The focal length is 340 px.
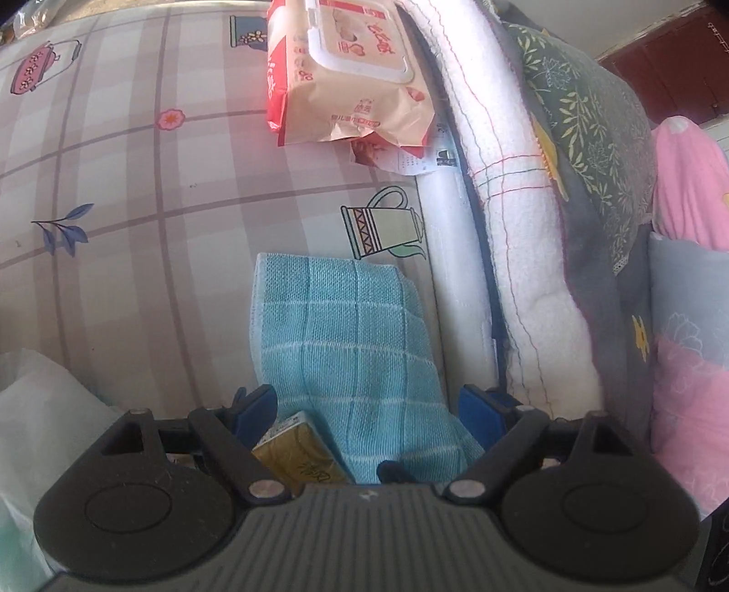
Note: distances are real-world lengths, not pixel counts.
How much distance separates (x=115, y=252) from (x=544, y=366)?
288 millimetres

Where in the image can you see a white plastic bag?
(41, 428)

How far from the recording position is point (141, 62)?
0.163 m

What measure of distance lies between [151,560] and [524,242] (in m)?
0.235

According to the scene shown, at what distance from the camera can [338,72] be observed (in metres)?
0.169

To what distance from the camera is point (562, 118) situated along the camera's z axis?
22.3 cm

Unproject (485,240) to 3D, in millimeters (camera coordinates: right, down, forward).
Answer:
(84, -51, 231)

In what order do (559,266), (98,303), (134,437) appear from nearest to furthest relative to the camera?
(134,437) → (98,303) → (559,266)

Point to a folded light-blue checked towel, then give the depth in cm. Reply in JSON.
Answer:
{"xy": [346, 346], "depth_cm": 17.8}

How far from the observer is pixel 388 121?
0.652ft

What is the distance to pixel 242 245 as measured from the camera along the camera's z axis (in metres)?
0.190

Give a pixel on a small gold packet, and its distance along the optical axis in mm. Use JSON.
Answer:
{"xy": [296, 451], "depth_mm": 156}

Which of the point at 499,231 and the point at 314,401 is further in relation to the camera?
the point at 499,231

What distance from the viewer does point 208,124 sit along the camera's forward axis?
7.36 inches

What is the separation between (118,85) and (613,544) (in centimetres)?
33.0

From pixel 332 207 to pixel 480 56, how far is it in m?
0.160

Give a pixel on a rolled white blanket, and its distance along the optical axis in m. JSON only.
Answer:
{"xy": [515, 219], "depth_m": 0.203}

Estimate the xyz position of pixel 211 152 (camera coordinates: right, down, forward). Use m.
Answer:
(-0.102, -0.103, 0.187)

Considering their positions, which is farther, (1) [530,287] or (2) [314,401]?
(1) [530,287]

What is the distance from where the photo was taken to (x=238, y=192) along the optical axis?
192 millimetres

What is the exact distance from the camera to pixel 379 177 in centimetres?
23.5
